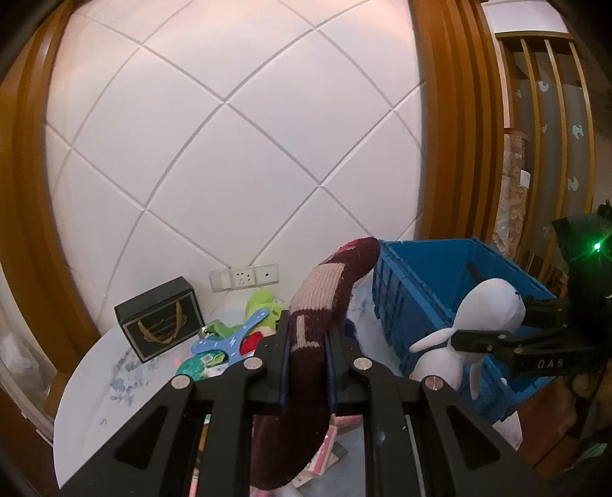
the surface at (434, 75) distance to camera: 0.58 m
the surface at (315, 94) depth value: 0.64 m
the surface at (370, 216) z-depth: 0.89 m
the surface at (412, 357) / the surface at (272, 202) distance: 0.62 m
